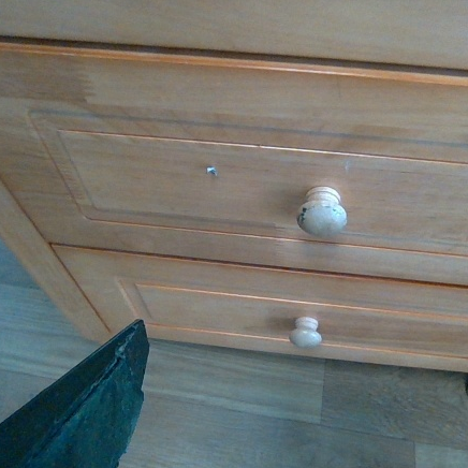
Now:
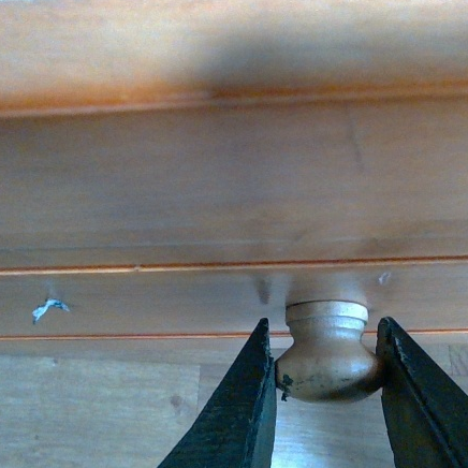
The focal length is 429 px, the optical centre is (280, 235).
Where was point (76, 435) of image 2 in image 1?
out of view
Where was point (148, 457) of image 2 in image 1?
out of view
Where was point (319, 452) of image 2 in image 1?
out of view
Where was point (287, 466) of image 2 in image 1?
out of view
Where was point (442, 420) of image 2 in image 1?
on the gripper
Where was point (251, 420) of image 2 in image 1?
on the gripper
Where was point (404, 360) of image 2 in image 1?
on the gripper
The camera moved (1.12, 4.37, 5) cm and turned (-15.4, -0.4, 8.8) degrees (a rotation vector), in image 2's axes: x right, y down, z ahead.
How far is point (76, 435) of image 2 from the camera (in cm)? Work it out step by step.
In image 1: out of view, so can't triangulate
Estimated depth ~ 40.1 cm
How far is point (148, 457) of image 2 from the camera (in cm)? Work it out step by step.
In image 1: out of view, so can't triangulate
Estimated depth ~ 38.8 cm
